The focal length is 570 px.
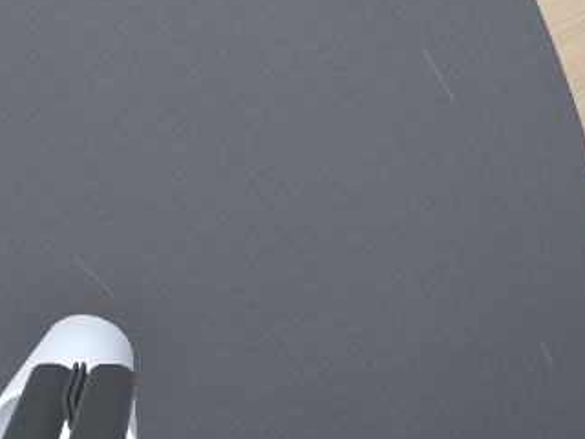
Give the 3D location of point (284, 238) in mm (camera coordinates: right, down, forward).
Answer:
(-4, 10, 306)

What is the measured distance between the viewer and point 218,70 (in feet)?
0.874

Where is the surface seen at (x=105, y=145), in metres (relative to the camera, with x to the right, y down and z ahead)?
(-0.093, -0.038, 0.274)

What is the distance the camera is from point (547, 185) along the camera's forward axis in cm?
31.0

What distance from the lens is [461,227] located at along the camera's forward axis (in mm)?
315

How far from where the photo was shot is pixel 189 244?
0.301 meters

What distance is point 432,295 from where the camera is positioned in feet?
1.085

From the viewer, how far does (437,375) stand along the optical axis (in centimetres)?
35.7

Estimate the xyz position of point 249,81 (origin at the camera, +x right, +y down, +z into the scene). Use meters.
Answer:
(-0.020, -0.067, 0.270)

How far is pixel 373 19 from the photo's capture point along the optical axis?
0.868 ft

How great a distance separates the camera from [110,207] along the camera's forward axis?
287mm

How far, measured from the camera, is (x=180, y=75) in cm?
26.5
